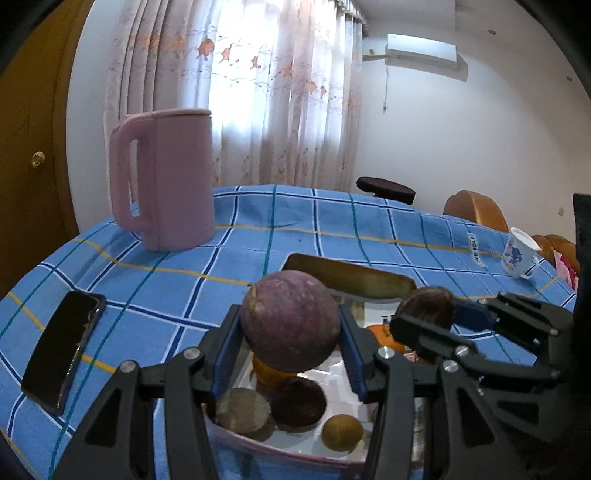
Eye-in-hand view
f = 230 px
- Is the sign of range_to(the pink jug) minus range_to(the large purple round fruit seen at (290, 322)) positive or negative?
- positive
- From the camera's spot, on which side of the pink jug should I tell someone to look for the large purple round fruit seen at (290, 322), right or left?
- right
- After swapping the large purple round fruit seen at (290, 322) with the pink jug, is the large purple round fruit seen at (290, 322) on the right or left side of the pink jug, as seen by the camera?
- left
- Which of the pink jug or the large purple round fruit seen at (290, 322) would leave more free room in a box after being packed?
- the large purple round fruit
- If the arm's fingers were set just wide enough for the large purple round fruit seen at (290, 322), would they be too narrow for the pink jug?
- yes
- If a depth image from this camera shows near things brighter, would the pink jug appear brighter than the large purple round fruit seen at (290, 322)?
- no
